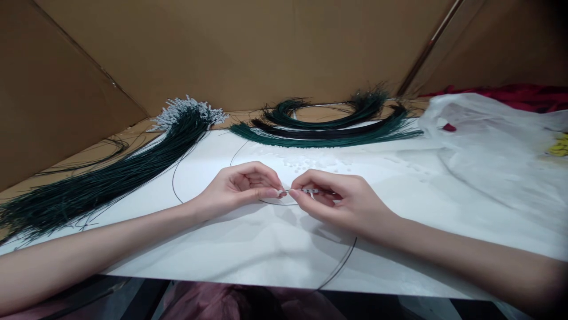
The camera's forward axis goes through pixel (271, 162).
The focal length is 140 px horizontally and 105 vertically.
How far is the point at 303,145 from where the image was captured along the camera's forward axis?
1.029ft

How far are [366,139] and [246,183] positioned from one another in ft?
0.935

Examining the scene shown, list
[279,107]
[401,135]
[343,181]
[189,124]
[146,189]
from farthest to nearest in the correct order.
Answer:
[279,107]
[189,124]
[401,135]
[146,189]
[343,181]

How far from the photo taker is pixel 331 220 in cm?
12.7

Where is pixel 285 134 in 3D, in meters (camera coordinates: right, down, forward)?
(0.037, -0.098, 0.363)

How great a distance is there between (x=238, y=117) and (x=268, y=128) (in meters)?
0.152

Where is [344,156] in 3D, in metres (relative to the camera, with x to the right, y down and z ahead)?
(0.143, -0.018, 0.275)

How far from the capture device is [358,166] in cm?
24.9

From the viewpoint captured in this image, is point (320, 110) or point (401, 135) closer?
point (401, 135)

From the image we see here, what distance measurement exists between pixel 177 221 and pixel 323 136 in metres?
0.344

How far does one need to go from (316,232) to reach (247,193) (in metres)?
0.104

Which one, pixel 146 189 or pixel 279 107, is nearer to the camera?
pixel 146 189

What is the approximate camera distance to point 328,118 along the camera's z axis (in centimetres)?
40.8

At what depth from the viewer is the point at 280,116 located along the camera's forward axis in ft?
1.349

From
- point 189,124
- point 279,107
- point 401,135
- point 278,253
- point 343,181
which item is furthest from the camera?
point 279,107

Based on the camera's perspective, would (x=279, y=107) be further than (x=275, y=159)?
Yes

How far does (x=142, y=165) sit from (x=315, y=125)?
15.46 inches

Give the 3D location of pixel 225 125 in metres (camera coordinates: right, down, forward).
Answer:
(-0.145, -0.157, 0.442)

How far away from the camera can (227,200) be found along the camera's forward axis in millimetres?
156

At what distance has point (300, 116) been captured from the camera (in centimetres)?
44.2

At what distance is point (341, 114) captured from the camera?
1.374 feet

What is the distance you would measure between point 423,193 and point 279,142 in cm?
26.6

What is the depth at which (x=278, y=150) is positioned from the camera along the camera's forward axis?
310mm
